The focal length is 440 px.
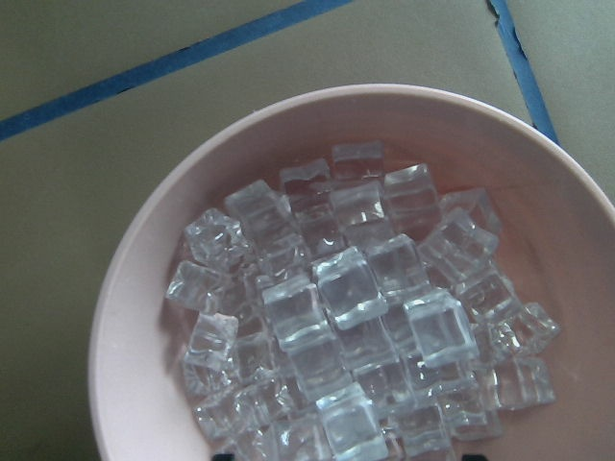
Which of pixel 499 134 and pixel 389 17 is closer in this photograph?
pixel 499 134

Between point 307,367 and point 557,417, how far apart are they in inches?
4.47

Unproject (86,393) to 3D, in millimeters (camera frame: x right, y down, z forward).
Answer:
(-126, 93, 252)

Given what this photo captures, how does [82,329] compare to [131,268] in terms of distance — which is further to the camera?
[82,329]

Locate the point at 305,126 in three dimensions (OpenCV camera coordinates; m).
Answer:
(-0.001, -0.040, 0.172)

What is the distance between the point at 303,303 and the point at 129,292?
0.073 m

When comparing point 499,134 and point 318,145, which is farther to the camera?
point 318,145

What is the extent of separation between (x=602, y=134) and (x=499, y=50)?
0.077m

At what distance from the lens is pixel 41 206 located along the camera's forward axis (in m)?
0.249

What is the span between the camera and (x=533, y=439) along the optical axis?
0.201 meters

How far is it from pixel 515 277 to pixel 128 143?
0.216m

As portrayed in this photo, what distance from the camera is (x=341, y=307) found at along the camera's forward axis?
19.4 cm

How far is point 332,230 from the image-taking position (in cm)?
19.9

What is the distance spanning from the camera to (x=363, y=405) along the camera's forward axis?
0.655 ft

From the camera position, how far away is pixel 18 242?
0.249 m

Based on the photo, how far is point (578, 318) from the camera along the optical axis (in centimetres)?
19.2

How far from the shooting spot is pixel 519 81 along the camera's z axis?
9.95 inches
